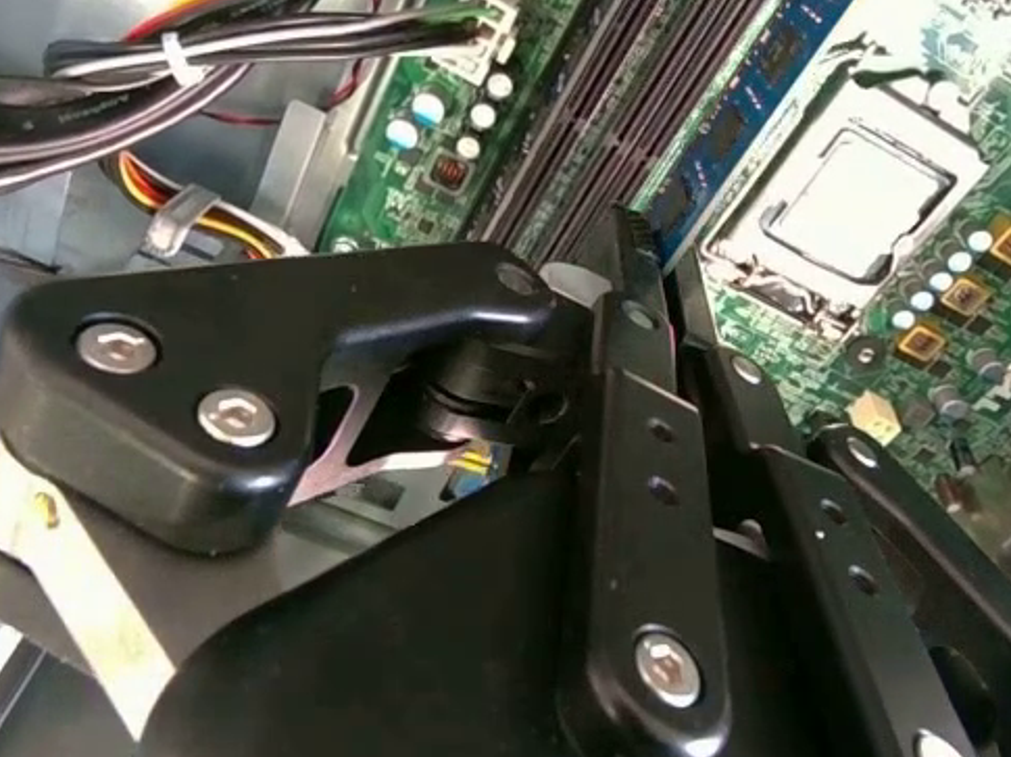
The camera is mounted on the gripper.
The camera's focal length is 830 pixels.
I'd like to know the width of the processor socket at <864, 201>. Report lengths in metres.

0.064

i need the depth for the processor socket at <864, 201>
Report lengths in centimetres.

21.2

